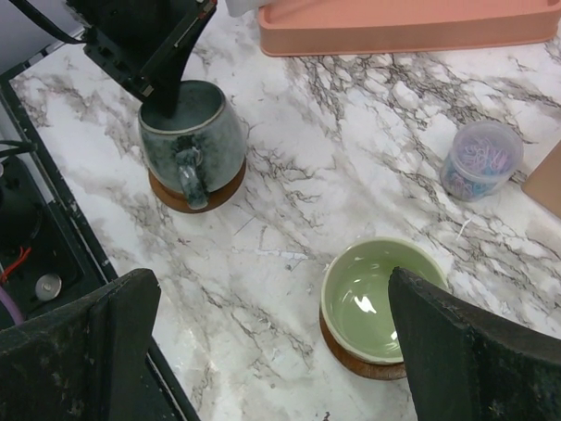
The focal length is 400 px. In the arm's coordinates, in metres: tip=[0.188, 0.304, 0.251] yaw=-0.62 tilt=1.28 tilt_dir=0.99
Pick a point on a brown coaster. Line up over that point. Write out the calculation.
Brown coaster: pixel (382, 371)
Spot straight below the gripper: (318, 349)
Error right in the image ≈ 0.054 m
Error up in the image ≈ -0.020 m
Image right, in the arm's axes = (cos(yaw), sin(yaw)) = (cos(-0.62), sin(-0.62)) = (0.814, -0.581)
Image up, in the arm's axes = (-sin(yaw), cos(yaw)) = (0.581, 0.814)
Move = error right * image right + error up * image up = 0.054 * (0.814, -0.581) + (-0.020) * (0.581, 0.814) = (0.032, -0.048) m
Goal = tip + move = (0.188, 0.304) + (0.032, -0.048) = (0.220, 0.256) m
Length of the move = sqrt(0.032^2 + (-0.048)^2) = 0.058 m
Lined up to begin with (within 0.02 m)? 0.058 >= 0.02, so no
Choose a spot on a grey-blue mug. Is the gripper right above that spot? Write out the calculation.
Grey-blue mug: pixel (194, 144)
Spot straight below the gripper: (318, 349)
Error right in the image ≈ -0.092 m
Error up in the image ≈ 0.158 m
Image right, in the arm's axes = (cos(yaw), sin(yaw)) = (cos(-0.62), sin(-0.62)) = (0.814, -0.581)
Image up, in the arm's axes = (-sin(yaw), cos(yaw)) = (0.581, 0.814)
Move = error right * image right + error up * image up = -0.092 * (0.814, -0.581) + 0.158 * (0.581, 0.814) = (0.017, 0.182) m
Goal = tip + move = (0.188, 0.304) + (0.017, 0.182) = (0.205, 0.486) m
Length of the move = sqrt(0.017^2 + 0.182^2) = 0.183 m
Lined up (within 0.02 m)? 0.183 >= 0.02, so no
